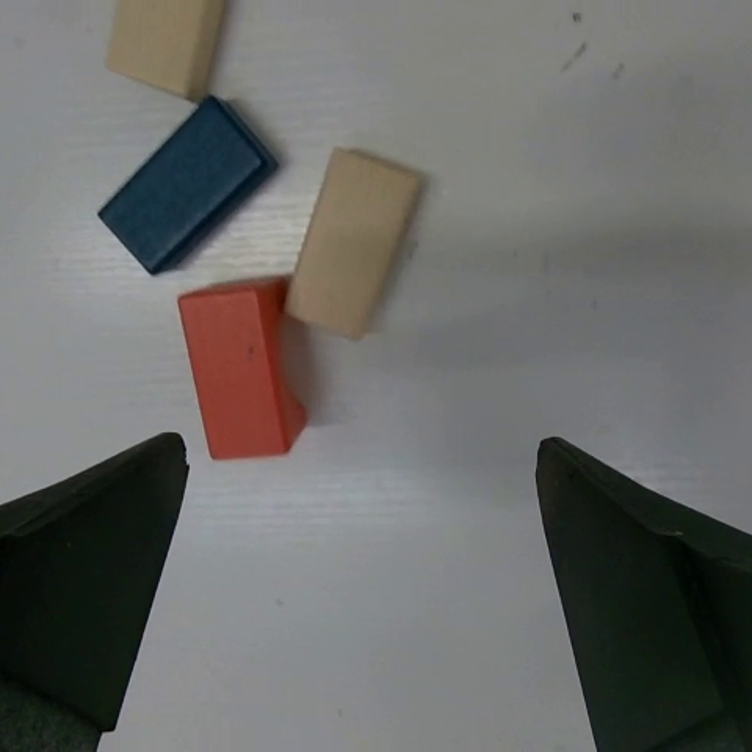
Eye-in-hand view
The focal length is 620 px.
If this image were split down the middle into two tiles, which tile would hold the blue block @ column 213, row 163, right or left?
Left.
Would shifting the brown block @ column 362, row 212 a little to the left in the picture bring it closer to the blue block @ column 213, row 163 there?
Yes.
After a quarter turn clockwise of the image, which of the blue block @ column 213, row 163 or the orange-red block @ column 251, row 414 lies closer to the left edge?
The orange-red block.
